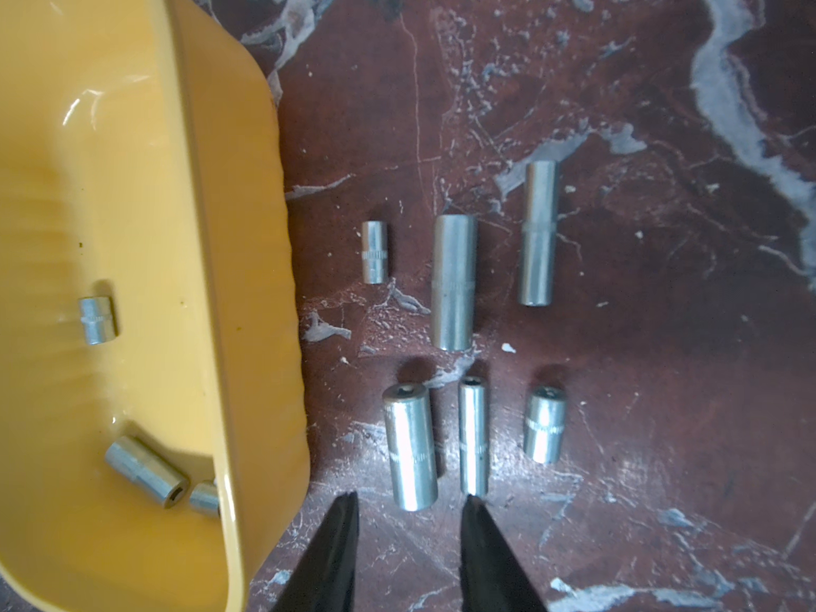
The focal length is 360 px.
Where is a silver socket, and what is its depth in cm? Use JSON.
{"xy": [404, 398], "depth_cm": 14.6}
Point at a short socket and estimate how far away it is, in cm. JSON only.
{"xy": [548, 404], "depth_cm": 13.3}
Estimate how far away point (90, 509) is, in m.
0.198
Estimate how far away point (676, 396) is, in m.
0.131
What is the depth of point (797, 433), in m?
0.122
